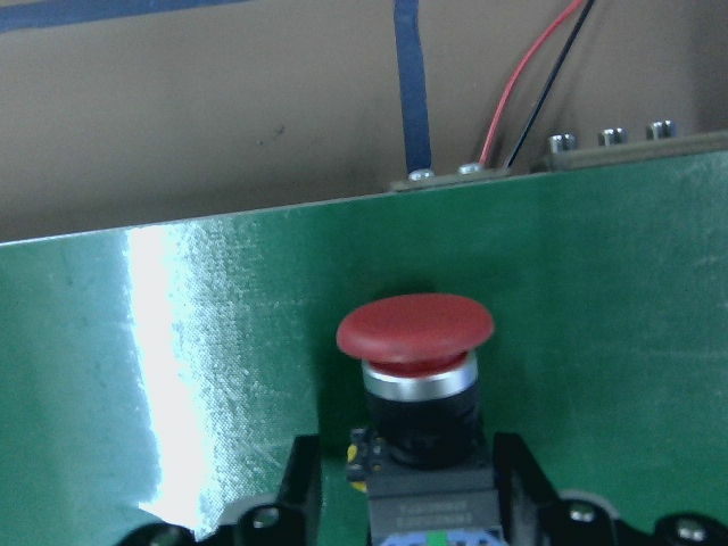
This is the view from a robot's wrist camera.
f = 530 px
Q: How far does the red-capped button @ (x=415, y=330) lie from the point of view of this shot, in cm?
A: about 13.5 cm
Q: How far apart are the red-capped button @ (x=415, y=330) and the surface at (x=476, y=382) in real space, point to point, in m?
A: about 0.023 m
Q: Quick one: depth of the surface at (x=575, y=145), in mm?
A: about 206 mm
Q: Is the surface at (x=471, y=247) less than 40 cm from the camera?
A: yes
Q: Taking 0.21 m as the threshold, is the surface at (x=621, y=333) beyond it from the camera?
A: no
